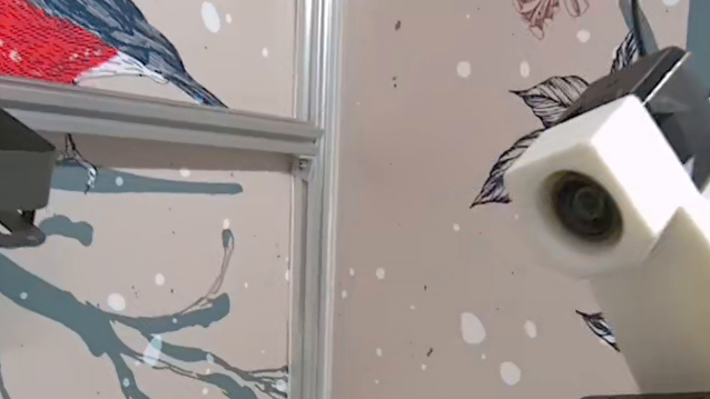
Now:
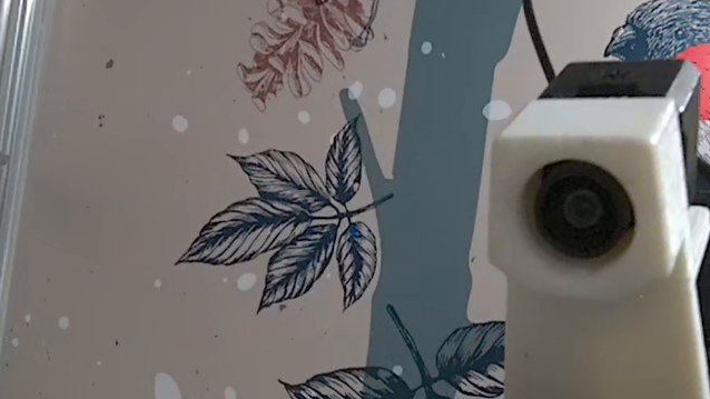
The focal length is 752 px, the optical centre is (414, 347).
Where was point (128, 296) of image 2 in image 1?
[431, 242]
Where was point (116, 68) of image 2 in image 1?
[403, 27]
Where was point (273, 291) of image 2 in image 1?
hidden
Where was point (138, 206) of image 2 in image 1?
[433, 156]
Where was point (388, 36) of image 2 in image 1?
out of view
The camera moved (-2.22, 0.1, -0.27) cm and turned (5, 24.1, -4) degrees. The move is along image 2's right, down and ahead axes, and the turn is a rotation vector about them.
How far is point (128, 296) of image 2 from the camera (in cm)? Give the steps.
In image 1: (431, 242)
Lens distortion: small, but non-square pixels can throw off triangulation
Depth by eye ≈ 77.0 cm
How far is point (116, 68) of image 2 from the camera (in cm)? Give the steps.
In image 1: (403, 27)
Lens distortion: small, but non-square pixels can throw off triangulation
Depth by eye ≈ 76.1 cm
